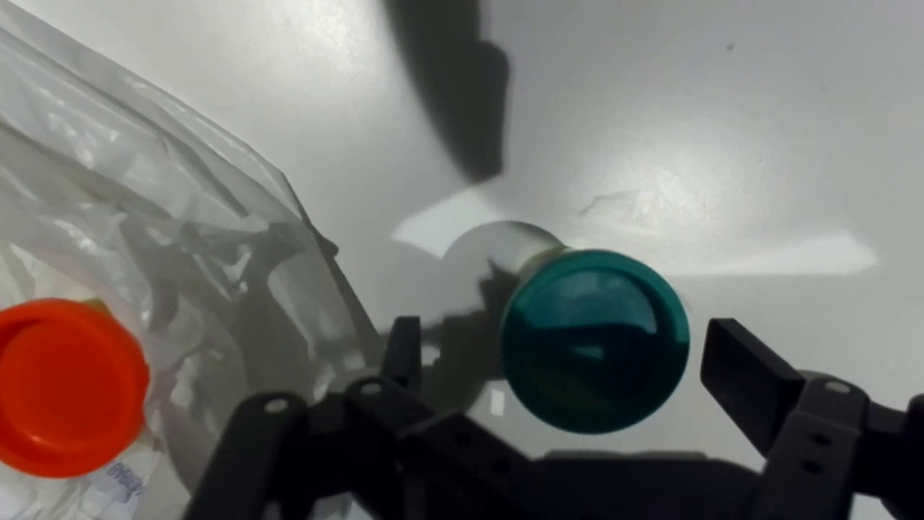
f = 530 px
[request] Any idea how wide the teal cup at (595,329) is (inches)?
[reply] 2.0 inches
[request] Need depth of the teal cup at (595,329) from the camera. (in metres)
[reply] 0.147 metres
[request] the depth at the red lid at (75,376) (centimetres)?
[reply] 15.0 centimetres
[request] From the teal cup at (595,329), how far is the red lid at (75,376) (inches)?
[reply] 5.8 inches
